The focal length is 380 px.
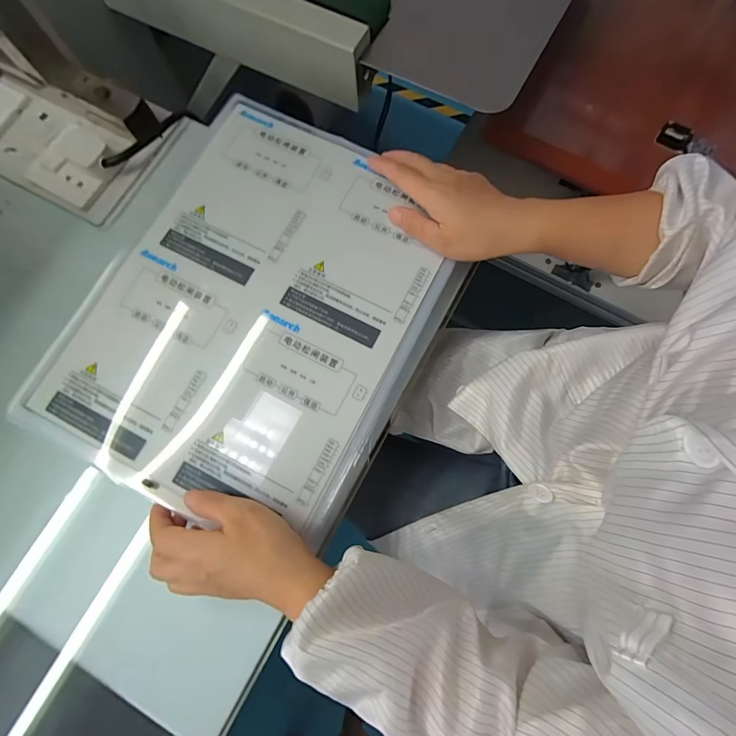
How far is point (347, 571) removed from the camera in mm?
249

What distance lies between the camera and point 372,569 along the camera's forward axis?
26.0cm

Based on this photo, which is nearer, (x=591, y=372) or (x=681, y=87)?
(x=591, y=372)

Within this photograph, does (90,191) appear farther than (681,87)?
No

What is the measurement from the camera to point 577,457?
0.272 meters

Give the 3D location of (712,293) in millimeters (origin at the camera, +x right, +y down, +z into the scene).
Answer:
(210, -45, 225)

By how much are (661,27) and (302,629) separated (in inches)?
44.79

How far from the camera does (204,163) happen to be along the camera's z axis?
40.4 centimetres

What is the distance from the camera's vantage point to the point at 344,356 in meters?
0.344

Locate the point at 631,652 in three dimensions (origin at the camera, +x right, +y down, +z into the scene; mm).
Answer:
(112, 121, 153)

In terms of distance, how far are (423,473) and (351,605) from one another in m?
0.219

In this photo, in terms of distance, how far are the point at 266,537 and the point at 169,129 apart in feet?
1.542

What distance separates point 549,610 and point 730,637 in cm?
17.5

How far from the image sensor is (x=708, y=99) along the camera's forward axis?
30.46 inches

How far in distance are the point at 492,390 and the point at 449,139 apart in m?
0.858

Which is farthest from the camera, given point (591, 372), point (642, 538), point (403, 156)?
point (403, 156)

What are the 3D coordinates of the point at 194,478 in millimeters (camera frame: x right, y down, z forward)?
(-147, 95, 323)

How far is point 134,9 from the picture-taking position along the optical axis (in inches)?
22.05

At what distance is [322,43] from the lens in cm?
45.2

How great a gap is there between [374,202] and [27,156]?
0.445m

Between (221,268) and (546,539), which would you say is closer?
(546,539)

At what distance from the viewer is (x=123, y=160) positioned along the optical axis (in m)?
0.449

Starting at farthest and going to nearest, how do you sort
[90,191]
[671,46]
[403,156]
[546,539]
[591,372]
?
[671,46] → [90,191] → [403,156] → [591,372] → [546,539]
